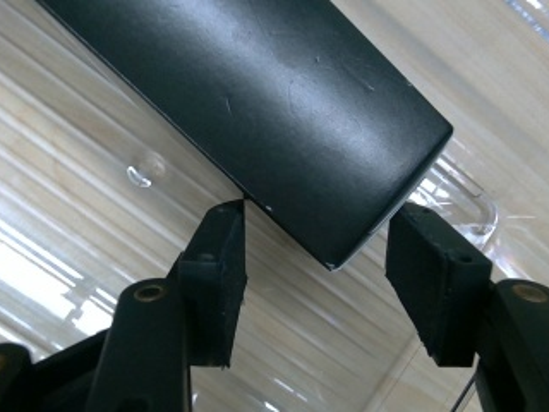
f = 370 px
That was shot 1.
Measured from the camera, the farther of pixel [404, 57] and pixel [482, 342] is pixel [404, 57].
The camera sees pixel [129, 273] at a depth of 5 in.
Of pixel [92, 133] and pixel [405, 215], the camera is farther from pixel [92, 133].
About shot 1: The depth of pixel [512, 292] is 3 in.
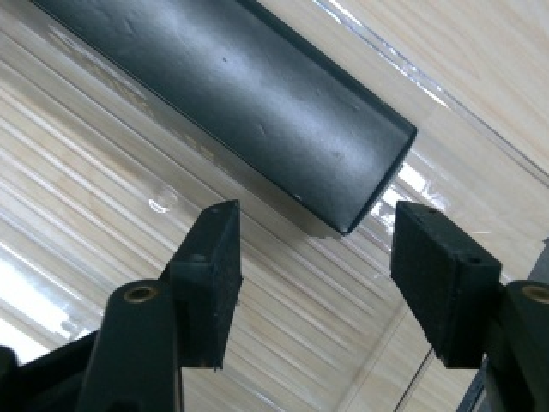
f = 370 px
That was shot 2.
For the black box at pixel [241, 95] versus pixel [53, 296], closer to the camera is the black box at pixel [241, 95].
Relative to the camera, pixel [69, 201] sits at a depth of 7 in.
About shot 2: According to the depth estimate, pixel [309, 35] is 8 in from the camera.
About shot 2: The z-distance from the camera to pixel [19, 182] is 7 in.
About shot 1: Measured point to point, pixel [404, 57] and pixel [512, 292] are 5 in apart.
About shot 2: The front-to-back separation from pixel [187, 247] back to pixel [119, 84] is 4 in.
